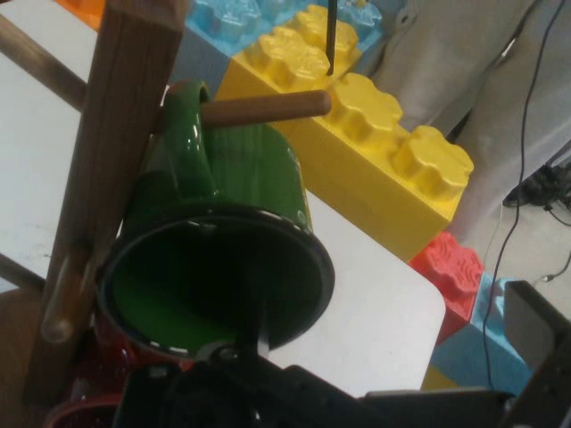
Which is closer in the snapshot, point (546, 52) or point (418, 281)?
point (418, 281)

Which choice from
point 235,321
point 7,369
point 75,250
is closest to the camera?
point 75,250

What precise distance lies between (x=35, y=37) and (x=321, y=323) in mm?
429

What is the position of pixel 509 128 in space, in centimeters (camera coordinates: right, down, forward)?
(35.7, -13.5, 87.2)

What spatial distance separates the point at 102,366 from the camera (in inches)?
11.02

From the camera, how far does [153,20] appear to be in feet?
0.513

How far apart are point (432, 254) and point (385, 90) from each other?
0.309 meters

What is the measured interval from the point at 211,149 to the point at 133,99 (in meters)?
0.041

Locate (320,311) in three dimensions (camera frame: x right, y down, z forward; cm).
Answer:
(1.4, 4.1, 22.2)

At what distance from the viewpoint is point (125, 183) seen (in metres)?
0.202

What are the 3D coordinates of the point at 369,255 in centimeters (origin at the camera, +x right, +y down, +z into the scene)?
(9.1, 4.7, 59.1)

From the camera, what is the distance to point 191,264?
0.265 meters

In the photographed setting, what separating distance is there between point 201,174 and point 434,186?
741mm

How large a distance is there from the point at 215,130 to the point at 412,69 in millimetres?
785

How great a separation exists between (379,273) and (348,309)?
0.235ft

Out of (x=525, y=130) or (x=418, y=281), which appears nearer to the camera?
(x=418, y=281)

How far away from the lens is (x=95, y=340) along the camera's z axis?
0.291 meters

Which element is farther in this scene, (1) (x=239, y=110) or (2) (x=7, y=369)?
(2) (x=7, y=369)

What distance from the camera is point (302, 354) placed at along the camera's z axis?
47.6cm

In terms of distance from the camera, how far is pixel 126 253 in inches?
7.57

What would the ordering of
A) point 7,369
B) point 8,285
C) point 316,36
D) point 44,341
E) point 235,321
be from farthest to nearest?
point 316,36 → point 8,285 → point 7,369 → point 44,341 → point 235,321

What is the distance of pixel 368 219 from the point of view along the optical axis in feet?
3.060

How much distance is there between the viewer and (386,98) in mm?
918
